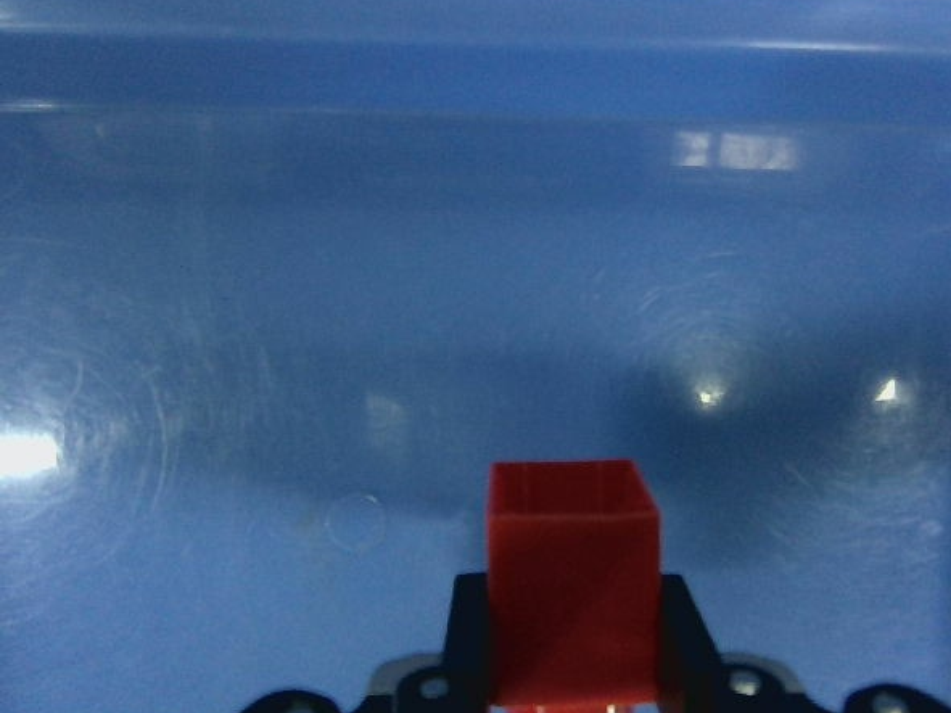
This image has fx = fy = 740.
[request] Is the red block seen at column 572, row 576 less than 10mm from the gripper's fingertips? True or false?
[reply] false
